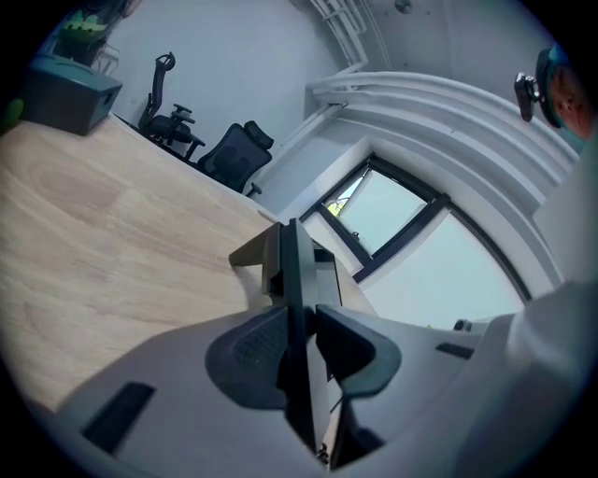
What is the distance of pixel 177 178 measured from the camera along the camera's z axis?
0.184 m

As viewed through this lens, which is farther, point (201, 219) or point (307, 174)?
point (307, 174)

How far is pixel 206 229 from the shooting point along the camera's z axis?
17.5 centimetres

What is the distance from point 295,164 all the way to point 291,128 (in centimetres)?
70.9

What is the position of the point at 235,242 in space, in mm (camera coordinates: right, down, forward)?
(-101, 7, 212)

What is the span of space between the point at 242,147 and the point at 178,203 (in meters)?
1.285

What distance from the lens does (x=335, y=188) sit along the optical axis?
1466 millimetres

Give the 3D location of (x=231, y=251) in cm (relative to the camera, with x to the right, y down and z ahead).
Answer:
(-9.7, 2.0, 18.7)

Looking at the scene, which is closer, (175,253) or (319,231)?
(175,253)

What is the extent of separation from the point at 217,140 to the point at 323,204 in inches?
62.62

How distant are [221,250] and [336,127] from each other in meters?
1.997

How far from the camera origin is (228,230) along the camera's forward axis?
0.216 m

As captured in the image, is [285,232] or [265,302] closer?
[285,232]

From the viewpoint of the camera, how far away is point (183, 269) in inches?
4.43

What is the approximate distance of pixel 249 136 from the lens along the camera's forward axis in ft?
3.729

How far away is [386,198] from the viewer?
1.298 metres

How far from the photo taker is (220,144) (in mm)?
1001

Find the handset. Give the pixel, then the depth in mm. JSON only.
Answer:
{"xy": [291, 258], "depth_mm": 108}
